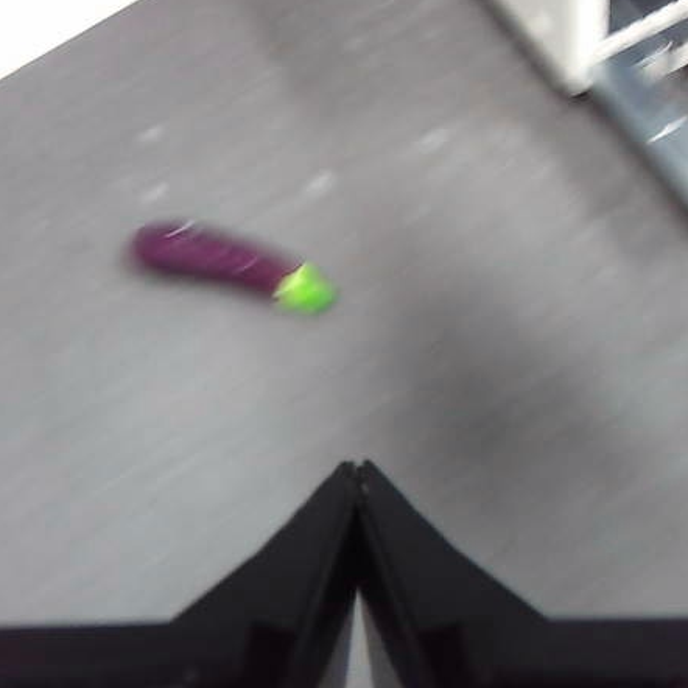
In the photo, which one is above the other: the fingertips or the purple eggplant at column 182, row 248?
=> The purple eggplant at column 182, row 248
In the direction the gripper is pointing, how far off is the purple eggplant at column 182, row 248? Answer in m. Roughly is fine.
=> 0.40m
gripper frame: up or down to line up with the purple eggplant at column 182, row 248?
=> Down
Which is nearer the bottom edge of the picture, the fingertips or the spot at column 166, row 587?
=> The spot at column 166, row 587
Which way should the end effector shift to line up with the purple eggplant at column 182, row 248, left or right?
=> Left
